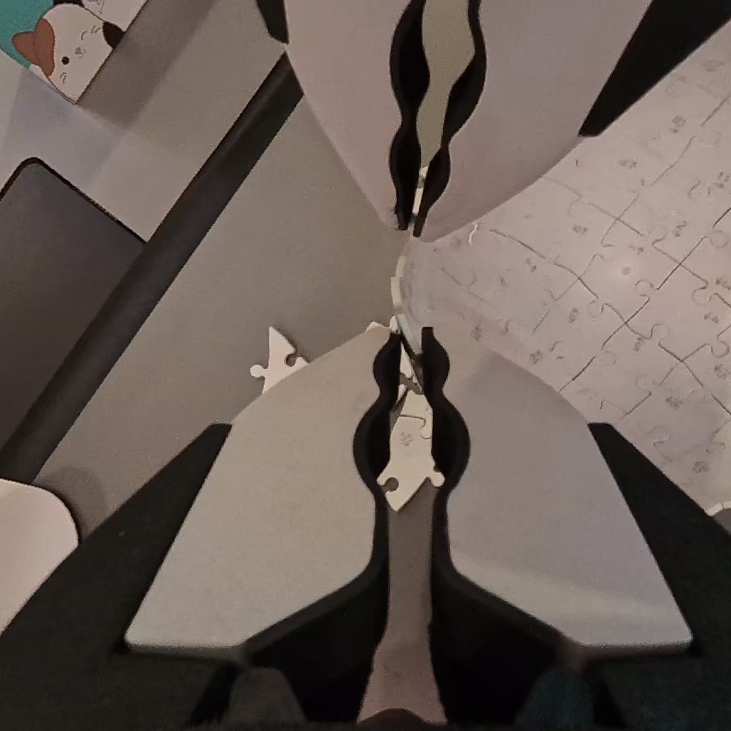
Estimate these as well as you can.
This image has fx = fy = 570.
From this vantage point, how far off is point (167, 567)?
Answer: Its depth is about 7.3 cm.
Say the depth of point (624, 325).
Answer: Around 20.1 cm.
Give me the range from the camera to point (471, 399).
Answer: I'd estimate 9.9 cm.
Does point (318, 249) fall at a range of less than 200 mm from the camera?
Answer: no
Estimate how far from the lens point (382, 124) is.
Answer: I'd say 11.9 cm.
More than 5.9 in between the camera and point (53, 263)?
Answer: yes
